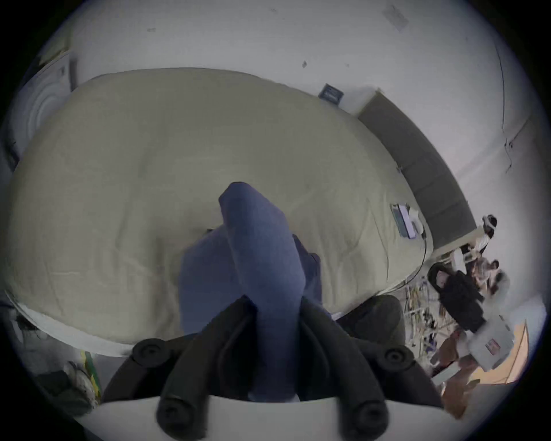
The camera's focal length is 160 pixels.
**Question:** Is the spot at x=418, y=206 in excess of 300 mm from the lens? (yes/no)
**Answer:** Yes.

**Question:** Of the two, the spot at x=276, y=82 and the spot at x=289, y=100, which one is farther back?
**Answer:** My answer is the spot at x=276, y=82.

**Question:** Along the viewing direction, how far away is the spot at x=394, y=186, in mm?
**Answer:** The camera is 640 mm from the spot at x=394, y=186.

